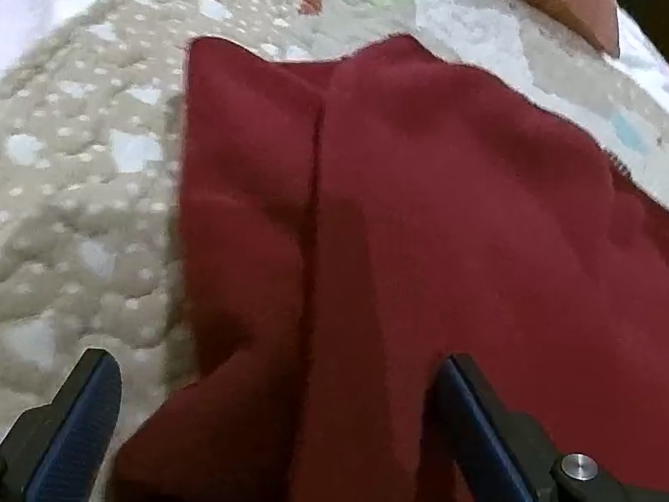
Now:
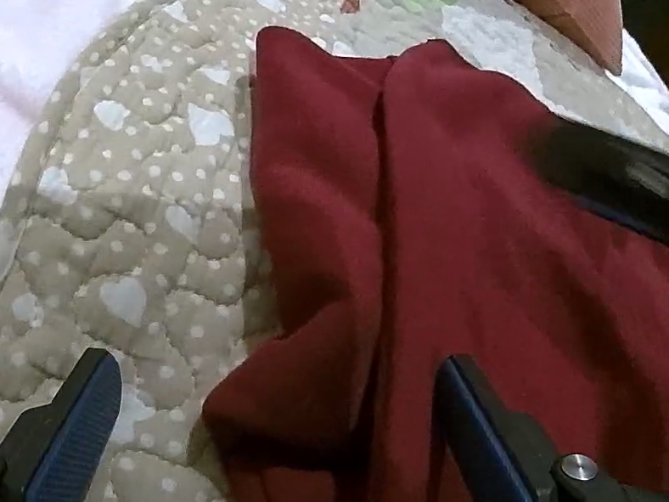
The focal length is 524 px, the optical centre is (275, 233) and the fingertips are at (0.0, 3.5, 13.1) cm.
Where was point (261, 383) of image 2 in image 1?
[173, 437]
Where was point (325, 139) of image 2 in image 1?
[248, 156]
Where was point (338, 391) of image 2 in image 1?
[248, 445]
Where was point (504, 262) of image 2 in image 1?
[469, 271]
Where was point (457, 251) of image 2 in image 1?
[402, 268]
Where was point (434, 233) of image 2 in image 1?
[372, 251]
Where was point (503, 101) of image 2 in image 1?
[470, 95]
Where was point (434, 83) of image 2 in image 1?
[386, 83]
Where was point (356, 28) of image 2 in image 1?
[315, 30]
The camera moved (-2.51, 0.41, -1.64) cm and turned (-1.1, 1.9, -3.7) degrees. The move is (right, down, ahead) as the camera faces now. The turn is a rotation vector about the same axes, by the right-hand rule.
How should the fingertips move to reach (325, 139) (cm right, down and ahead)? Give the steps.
Match in image 1: (248, 156)
Lens distortion: small
With the camera's turn undone = (248, 156) rotated by (1.1, -1.9, 3.7) degrees = (236, 143)
Shift in x = 236 - 325 = -89 px
Pixels from centre = 236 - 275 = -39 px
Depth = (focal length * move right - pixels from centre * move ahead) / shift = (524 * (-2.51) - (-39) * (-1.64)) / (-89) = (-1315.24 - 63.96) / (-89) = -1379.2 / (-89) = 15.5 cm
Right of the camera = (x - centre x) * depth / focal length = (325 - 275) * 15.5 / 524 = 1.5 cm
Down from the camera = (y - centre y) * depth / focal length = (139 - 233) * 15.5 / 524 = -2.8 cm
Offset = (right, down, depth) - fingertips = (1.5, -2.8, 15.5) - (0.0, 3.5, 13.1) = (1.5, -6.3, 2.4) cm
Would closing now pinch that exact spot? no
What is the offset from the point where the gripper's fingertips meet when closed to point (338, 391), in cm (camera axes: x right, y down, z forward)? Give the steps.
Match in image 1: (248, 445)
Lens distortion: small
With the camera's turn undone = (248, 445) rotated by (1.1, -1.9, 3.7) degrees = (218, 431)
Shift in x = 218 - 338 = -120 px
Pixels from centre = 218 - 275 = -57 px
Depth = (focal length * move right - pixels from centre * move ahead) / shift = (524 * (-2.51) - (-57) * (-1.64)) / (-120) = (-1315.24 - 93.48) / (-120) = -1408.72 / (-120) = 11.7 cm
Right of the camera ≈ 1.5 cm
Down from the camera ≈ 3.7 cm
Offset = (right, down, depth) - fingertips = (1.5, 3.7, 11.7) - (0.0, 3.5, 13.1) = (1.5, 0.2, -1.4) cm
Would closing now pinch that exact spot? yes
